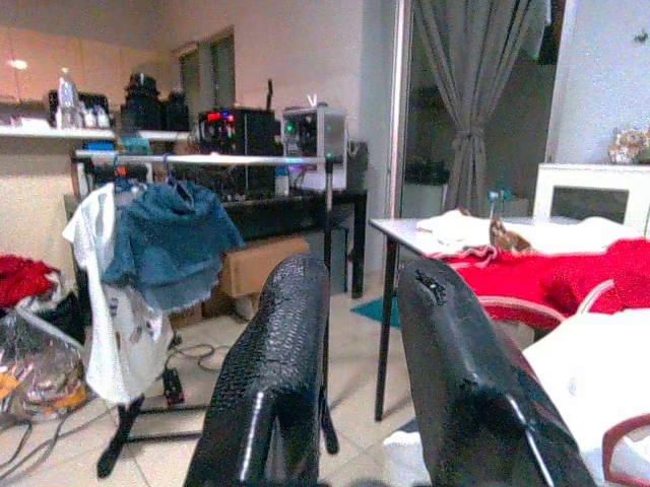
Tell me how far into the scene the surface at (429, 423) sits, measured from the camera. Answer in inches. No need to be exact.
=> 3in from the camera.
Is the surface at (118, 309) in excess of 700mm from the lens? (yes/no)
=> Yes
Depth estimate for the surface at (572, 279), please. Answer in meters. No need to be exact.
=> Depth: 0.57m.
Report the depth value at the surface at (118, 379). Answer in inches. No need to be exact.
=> I'd say 44in.
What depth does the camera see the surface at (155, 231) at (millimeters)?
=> 1103mm or so.
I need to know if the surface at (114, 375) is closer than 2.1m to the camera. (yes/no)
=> Yes
